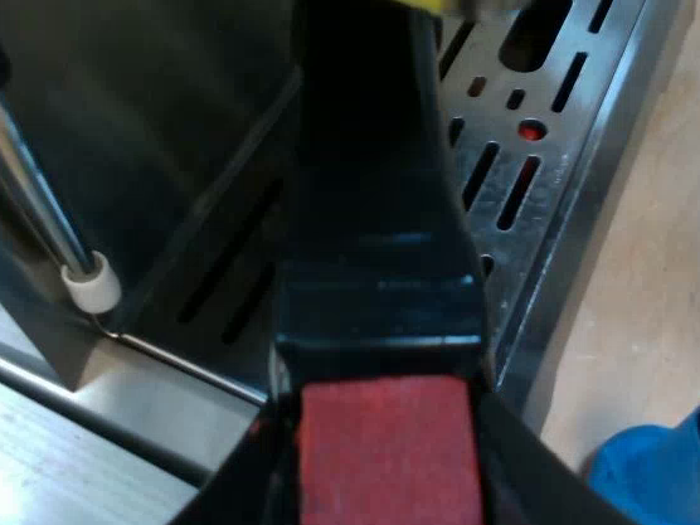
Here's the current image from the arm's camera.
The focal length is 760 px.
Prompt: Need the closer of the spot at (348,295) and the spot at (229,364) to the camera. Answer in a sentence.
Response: When the spot at (348,295) and the spot at (229,364) are compared by distance to the camera, the closer is the spot at (348,295).

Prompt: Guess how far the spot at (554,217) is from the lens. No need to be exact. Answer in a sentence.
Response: The spot at (554,217) has a depth from the camera of 27 centimeters.

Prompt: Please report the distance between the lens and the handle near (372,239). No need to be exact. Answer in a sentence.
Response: The distance between the lens and the handle near (372,239) is 10 centimeters.

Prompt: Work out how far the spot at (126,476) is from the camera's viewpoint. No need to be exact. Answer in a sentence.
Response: In this image, the depth of the spot at (126,476) is roughly 22 centimeters.

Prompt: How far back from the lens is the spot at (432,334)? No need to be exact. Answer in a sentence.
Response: The z-distance from the camera to the spot at (432,334) is 9 centimeters.

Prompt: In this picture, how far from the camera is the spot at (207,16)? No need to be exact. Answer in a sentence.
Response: The estimated depth of the spot at (207,16) from the camera is 23 centimeters.

